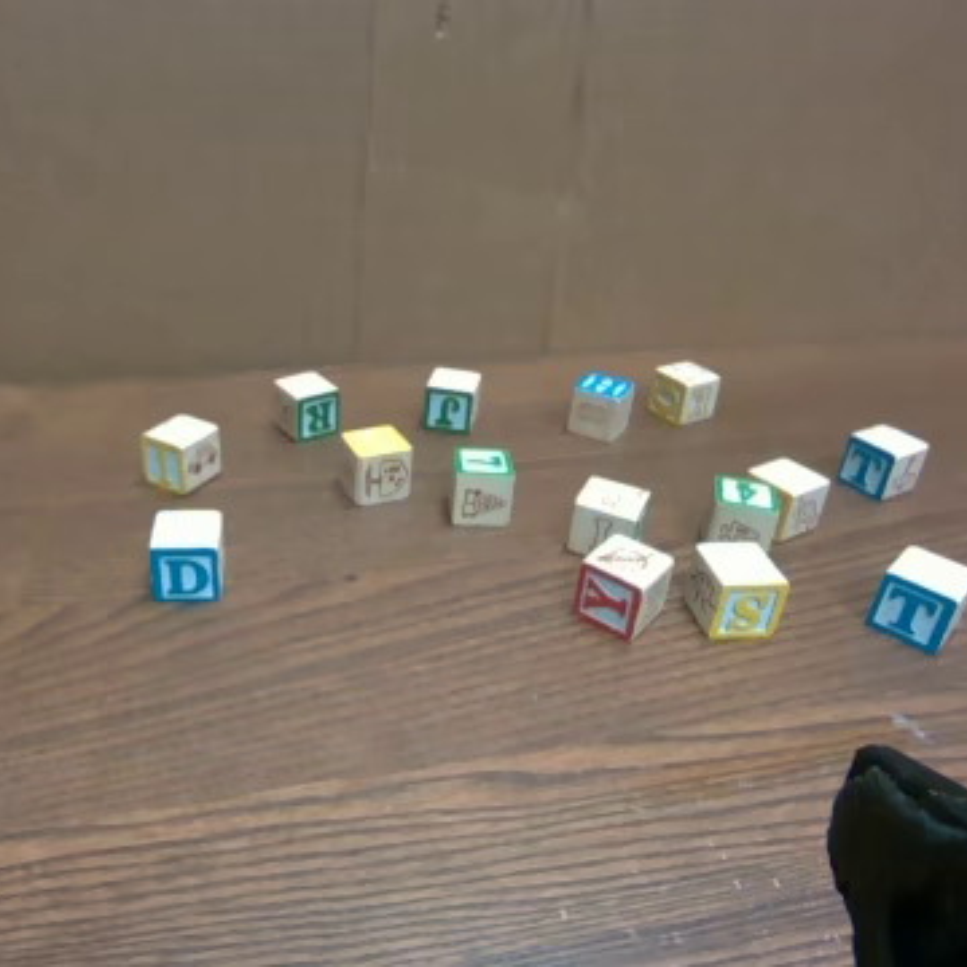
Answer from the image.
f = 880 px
Lateral offset, tool tip to the pale block near 613,506? -> right by 0.117 m
how far in front of the tool tip is the pale block near 613,506, along the approach -> 0.299 m
